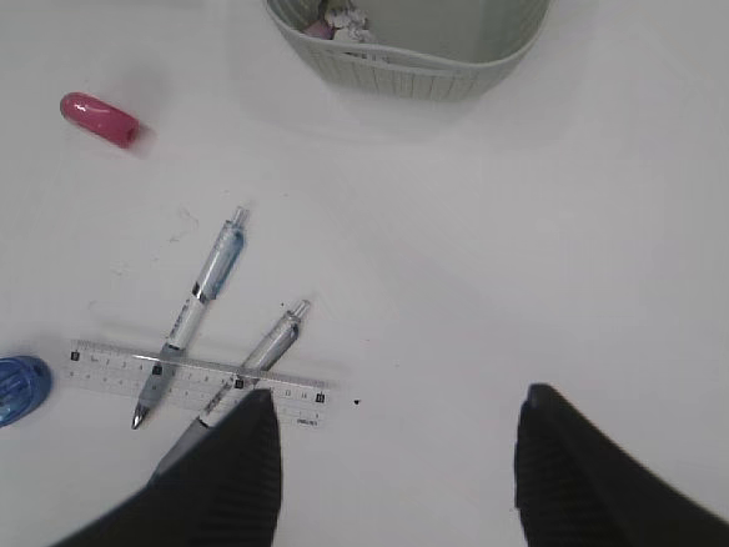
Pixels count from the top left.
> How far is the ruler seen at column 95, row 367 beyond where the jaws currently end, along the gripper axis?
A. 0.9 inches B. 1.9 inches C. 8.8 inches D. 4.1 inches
C
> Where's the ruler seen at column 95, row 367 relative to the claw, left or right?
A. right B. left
B
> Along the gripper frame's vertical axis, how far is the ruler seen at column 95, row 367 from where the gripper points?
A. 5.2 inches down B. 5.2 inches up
A
